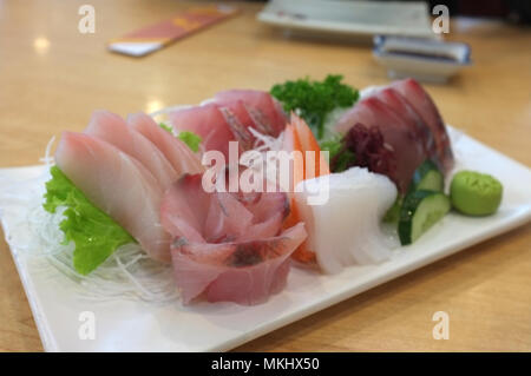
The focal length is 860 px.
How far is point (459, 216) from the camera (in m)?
0.461
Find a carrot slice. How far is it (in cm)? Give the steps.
Pixel: (308, 171)
Edges: (302, 119), (302, 262)
Size in pixels = 262 - 119 = 143 px
Actual size ≈ 7.3 cm
Distance = focal length × actual size / size in pixels = 860 × 7.3 / 143 = 43.9 cm
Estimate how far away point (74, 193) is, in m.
0.399
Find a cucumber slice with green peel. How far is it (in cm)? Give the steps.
Pixel: (420, 213)
Edges: (399, 236), (440, 192)
Size in pixels = √((440 - 399)² + (236 - 192)²) = 60 px
Actual size ≈ 3.1 cm
Distance = focal length × actual size / size in pixels = 860 × 3.1 / 60 = 44.4 cm
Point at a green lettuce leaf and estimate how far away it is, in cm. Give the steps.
Pixel: (83, 224)
Edges: (50, 170), (106, 257)
Size in pixels = √((106 - 50)² + (257 - 170)²) = 103 px
Actual size ≈ 4.8 cm
Distance = focal length × actual size / size in pixels = 860 × 4.8 / 103 = 40.1 cm
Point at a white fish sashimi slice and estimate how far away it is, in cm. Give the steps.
Pixel: (116, 188)
Edges: (64, 132), (169, 259)
Size in pixels = √((169 - 64)² + (259 - 132)²) = 165 px
Actual size ≈ 7.7 cm
Distance = focal length × actual size / size in pixels = 860 × 7.7 / 165 = 40.1 cm
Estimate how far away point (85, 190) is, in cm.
40.1
